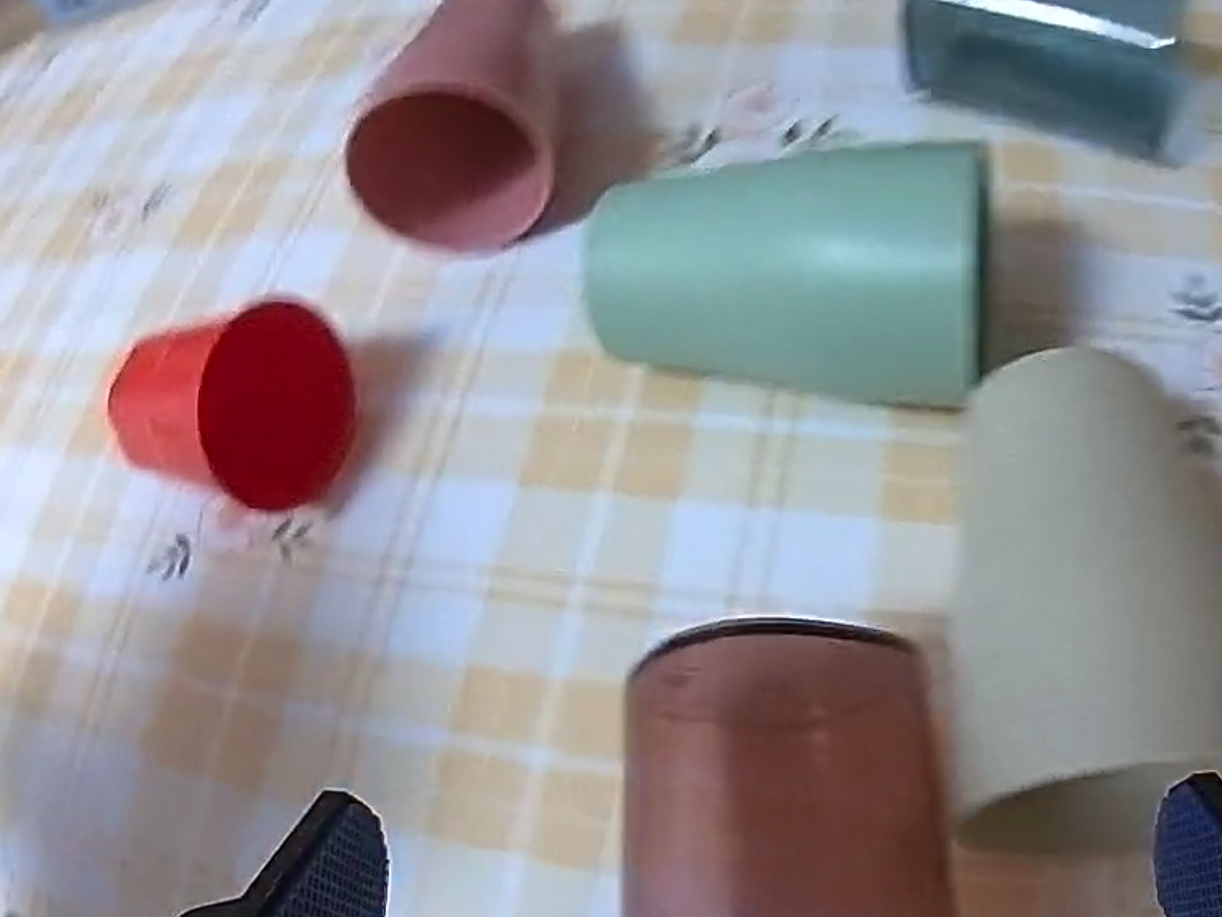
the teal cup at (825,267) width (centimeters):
6
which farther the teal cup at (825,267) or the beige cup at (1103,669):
teal cup
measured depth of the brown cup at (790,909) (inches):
7
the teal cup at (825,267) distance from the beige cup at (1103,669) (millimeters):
119
